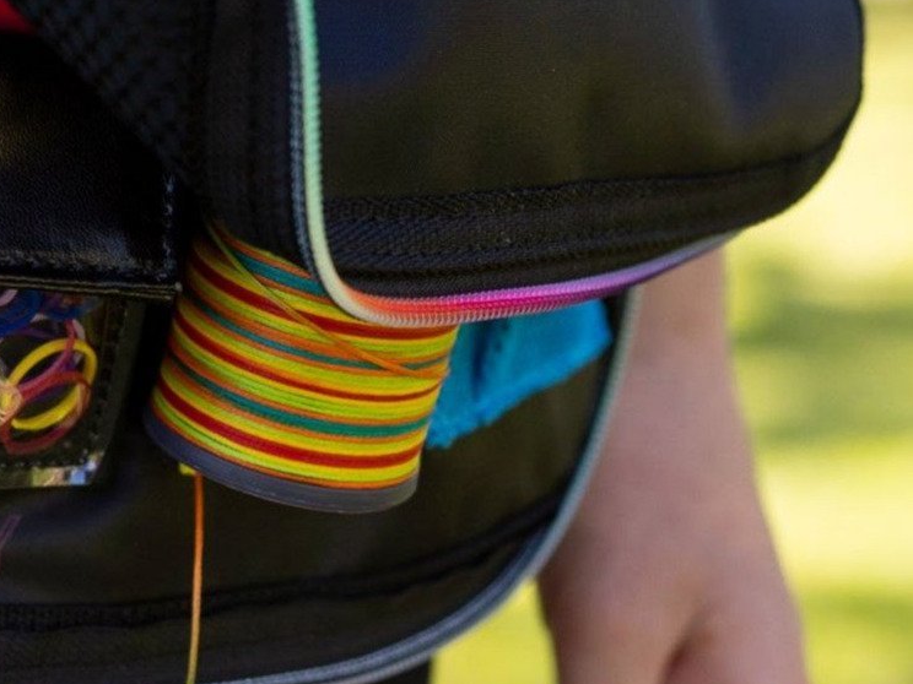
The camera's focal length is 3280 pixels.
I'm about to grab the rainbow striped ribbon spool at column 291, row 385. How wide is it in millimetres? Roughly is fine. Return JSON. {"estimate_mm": 47}
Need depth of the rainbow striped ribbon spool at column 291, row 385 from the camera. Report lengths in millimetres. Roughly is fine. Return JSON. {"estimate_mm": 548}
